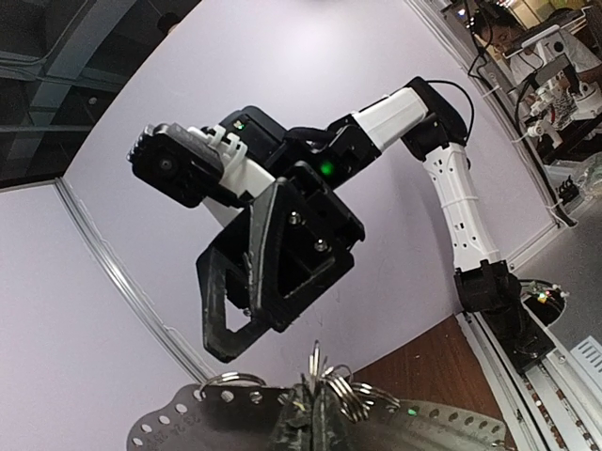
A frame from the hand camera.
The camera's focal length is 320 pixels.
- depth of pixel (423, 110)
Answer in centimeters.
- 41.7 centimetres
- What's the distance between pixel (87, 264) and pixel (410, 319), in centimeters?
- 87.3 centimetres
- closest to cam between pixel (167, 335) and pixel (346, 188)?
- pixel (346, 188)
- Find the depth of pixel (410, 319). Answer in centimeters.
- 66.5 centimetres
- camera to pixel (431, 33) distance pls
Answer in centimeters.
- 53.2 centimetres
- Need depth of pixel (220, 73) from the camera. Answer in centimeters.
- 62.5 centimetres
